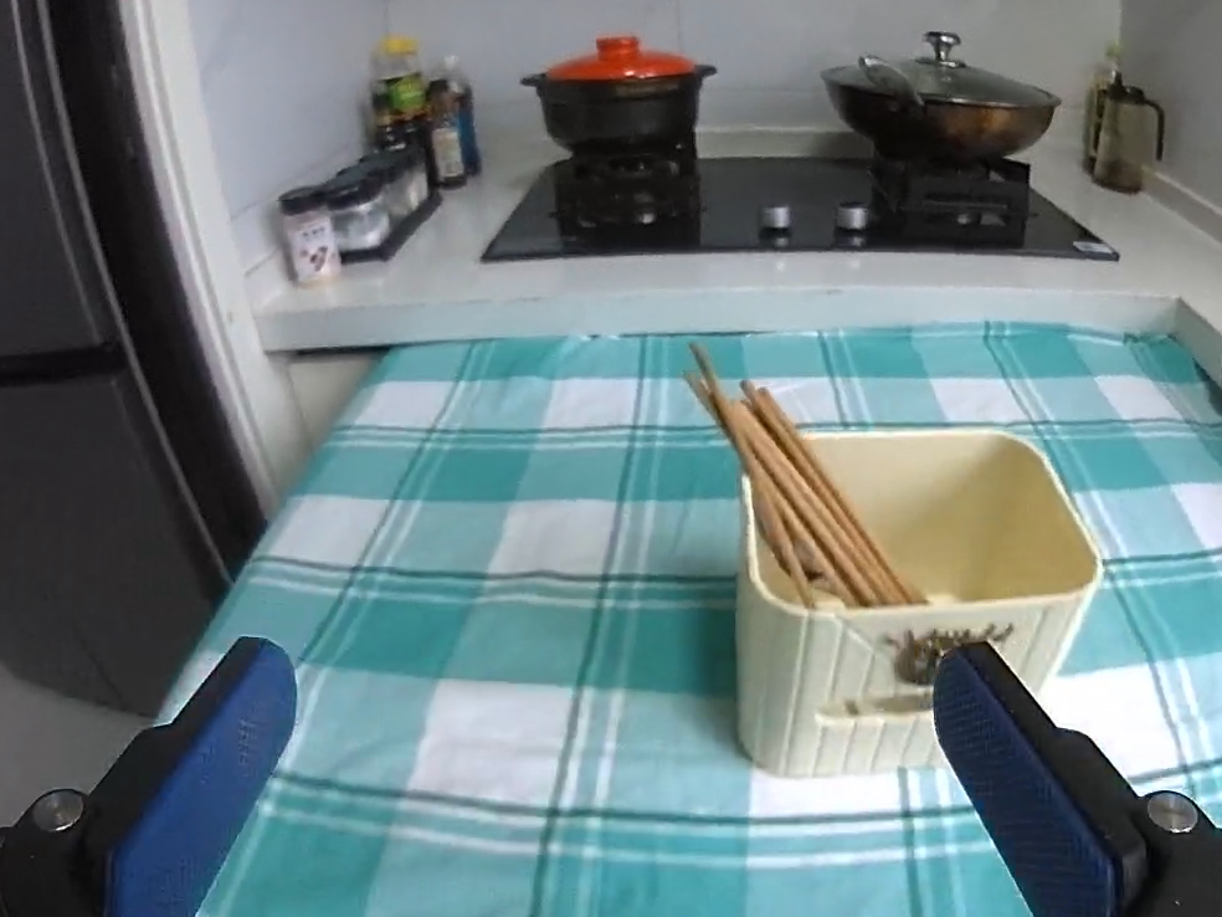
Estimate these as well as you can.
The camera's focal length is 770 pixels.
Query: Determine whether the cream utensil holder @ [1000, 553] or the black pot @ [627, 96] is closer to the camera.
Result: cream utensil holder
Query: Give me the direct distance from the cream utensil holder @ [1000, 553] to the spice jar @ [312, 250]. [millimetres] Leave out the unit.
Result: 732
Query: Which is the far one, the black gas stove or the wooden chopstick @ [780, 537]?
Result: black gas stove
